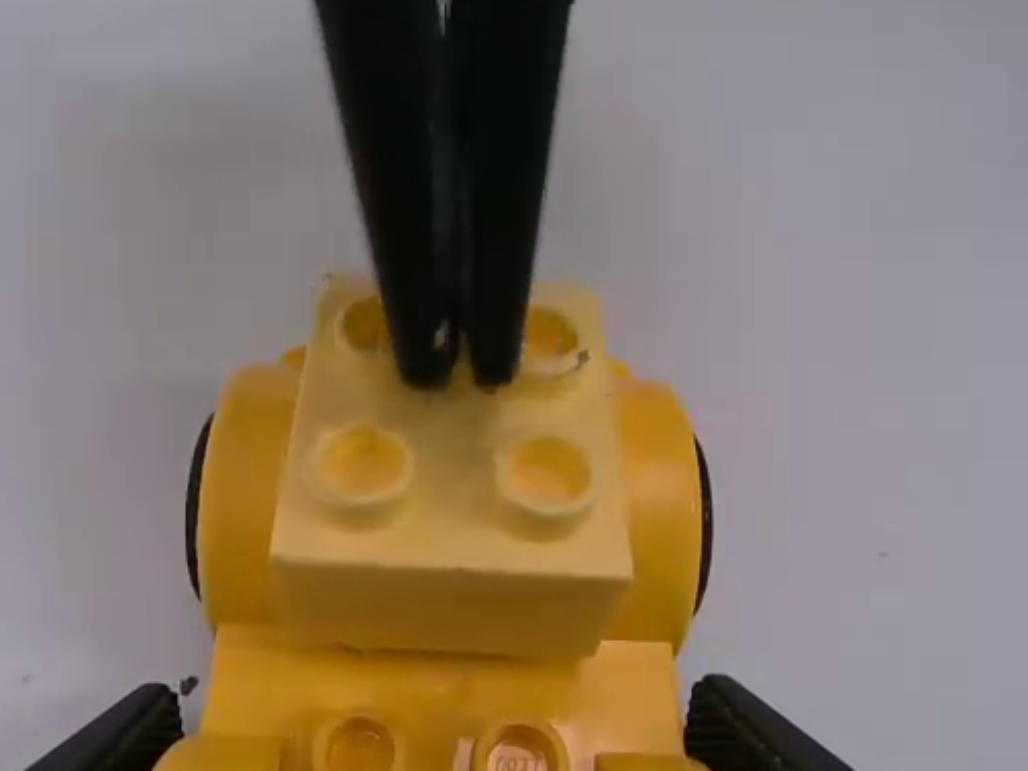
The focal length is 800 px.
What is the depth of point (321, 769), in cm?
7.7
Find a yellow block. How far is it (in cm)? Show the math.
Pixel: (451, 521)
Opposite edges: (284, 463), (618, 473)
Size in the image = sqrt((618 - 284)**2 + (473 - 463)**2) = 334 px
Actual size ~ 3.2 cm
Distance = focal length * actual size / size in the image = 800 * 3.2 / 334 = 7.7 cm
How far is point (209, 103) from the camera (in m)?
0.174
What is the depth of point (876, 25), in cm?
20.4
